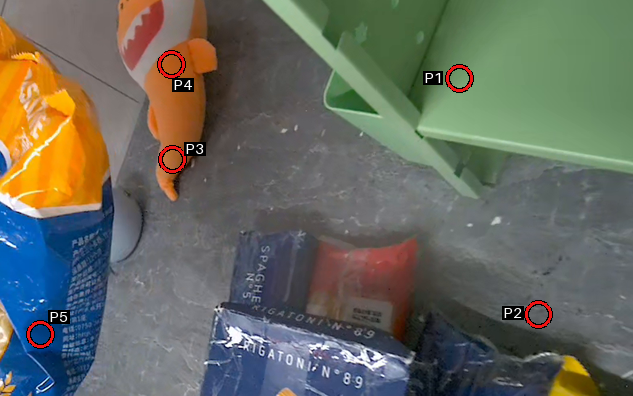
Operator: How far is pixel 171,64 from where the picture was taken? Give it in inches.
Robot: 20.7
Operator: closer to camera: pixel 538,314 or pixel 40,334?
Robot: pixel 40,334
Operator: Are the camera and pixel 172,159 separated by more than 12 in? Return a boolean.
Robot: True
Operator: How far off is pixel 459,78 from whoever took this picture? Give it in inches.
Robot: 10.6
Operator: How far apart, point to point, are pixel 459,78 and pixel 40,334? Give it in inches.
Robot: 10.4
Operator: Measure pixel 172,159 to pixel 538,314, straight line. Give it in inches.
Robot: 15.1
